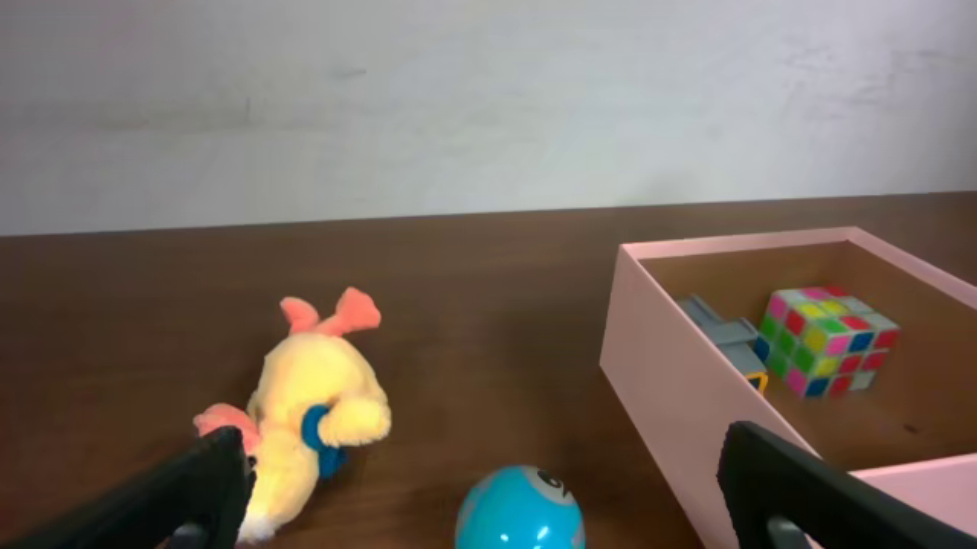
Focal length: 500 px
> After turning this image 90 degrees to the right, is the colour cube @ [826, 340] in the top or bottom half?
Bottom
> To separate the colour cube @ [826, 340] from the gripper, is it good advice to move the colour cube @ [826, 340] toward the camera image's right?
Yes
